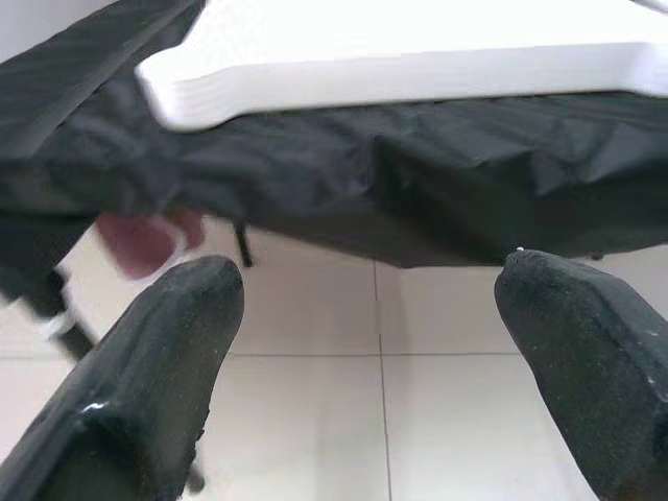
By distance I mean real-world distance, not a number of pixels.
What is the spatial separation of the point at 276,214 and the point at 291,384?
0.68 metres

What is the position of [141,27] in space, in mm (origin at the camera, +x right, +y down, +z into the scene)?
(-219, -242, 456)

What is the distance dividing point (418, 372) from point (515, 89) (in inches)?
27.58

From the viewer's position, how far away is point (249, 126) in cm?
28.6

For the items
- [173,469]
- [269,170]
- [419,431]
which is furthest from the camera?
[419,431]

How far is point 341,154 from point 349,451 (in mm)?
686

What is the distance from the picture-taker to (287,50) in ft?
0.92

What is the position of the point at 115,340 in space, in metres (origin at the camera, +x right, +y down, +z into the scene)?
(-0.034, 0.014, 0.064)

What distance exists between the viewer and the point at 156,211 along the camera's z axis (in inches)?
11.30

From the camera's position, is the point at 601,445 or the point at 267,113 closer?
the point at 601,445

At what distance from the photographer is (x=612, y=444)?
65mm

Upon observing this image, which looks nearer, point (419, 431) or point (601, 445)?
point (601, 445)

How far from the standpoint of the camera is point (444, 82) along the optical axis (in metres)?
0.30

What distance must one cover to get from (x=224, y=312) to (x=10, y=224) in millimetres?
282

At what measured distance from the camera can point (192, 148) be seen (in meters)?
0.27

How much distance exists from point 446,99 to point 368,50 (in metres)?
0.07

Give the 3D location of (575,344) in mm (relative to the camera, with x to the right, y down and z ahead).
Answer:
(41, 17, 73)

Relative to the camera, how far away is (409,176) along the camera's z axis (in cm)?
26.5

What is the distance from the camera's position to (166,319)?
0.07m

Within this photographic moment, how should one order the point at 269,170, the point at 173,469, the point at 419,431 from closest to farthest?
the point at 173,469
the point at 269,170
the point at 419,431

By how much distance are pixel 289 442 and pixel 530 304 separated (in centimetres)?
81.7

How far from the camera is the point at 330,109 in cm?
29.8

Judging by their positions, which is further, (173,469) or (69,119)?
(69,119)
